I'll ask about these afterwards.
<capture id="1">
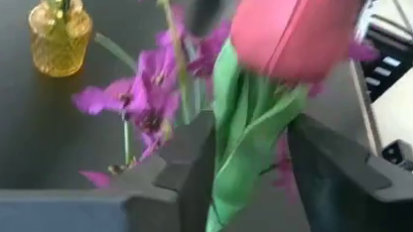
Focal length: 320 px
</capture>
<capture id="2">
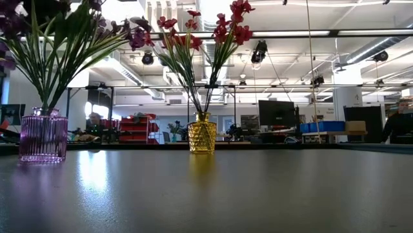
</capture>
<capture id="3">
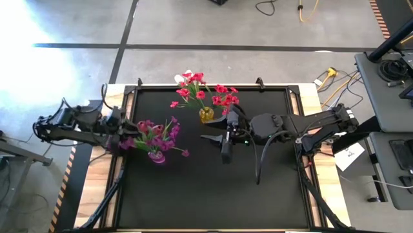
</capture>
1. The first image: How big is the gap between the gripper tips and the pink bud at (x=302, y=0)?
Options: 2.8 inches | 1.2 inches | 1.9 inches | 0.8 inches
1.9 inches
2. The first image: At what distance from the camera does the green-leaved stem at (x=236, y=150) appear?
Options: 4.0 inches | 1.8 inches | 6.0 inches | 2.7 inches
4.0 inches
